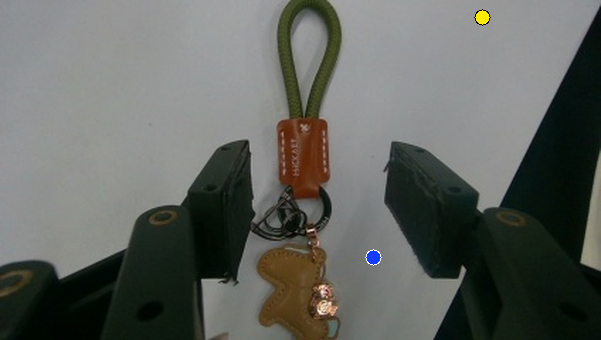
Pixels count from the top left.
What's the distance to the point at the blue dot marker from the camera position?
Approx. 16.9 cm
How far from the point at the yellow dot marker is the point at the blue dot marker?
Approx. 15.0 cm
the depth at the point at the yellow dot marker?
Approx. 17.5 cm
